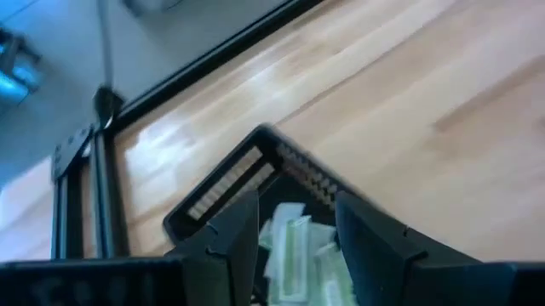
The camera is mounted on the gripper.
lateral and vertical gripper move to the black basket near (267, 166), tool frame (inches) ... left: 0.7 and down: 1.5
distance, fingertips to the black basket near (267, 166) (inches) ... 5.4
